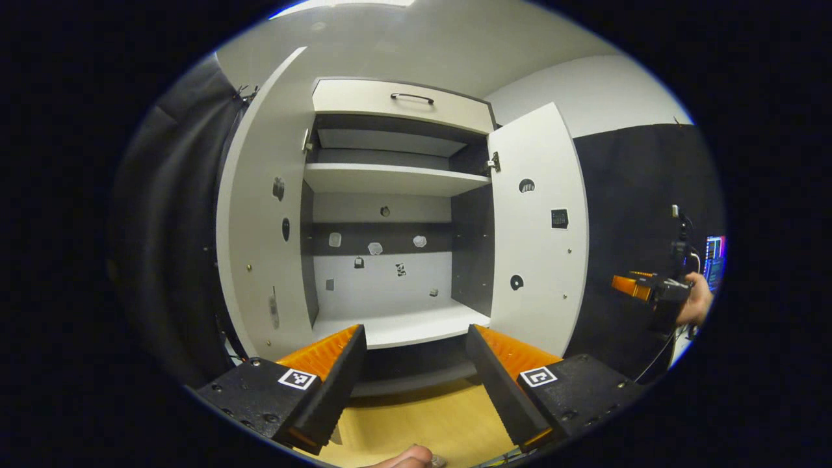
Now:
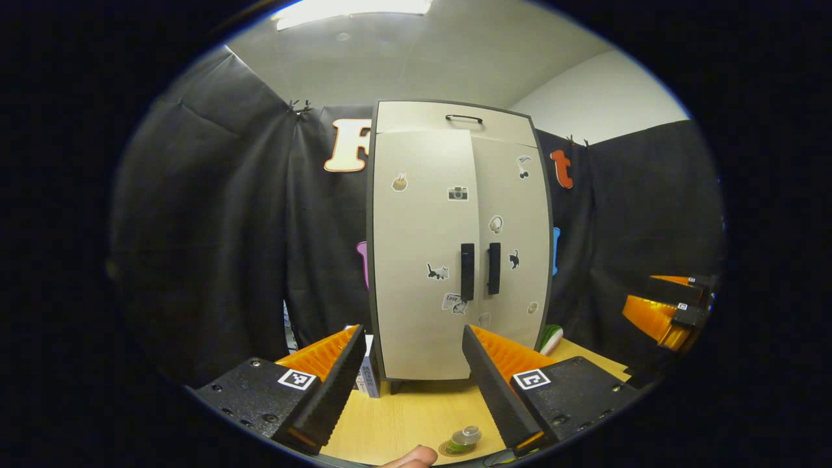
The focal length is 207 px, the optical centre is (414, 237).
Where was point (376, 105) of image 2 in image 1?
[316, 83]
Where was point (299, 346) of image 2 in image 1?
[237, 353]
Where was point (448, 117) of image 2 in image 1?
[394, 95]
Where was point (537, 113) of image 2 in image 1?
[499, 113]
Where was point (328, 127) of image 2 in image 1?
hidden
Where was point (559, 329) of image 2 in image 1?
hidden
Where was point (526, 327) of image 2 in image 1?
hidden
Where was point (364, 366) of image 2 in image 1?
hidden
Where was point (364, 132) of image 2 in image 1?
hidden
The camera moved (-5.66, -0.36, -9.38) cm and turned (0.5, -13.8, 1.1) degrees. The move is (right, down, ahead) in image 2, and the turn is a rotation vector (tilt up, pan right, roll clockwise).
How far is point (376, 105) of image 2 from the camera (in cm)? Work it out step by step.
In image 1: (316, 83)
Lens distortion: too large to triangulate
Depth by eye ~ 49.5 cm
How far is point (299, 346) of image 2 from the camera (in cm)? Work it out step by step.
In image 1: (237, 353)
Lens distortion: too large to triangulate
Depth by eye ~ 70.3 cm
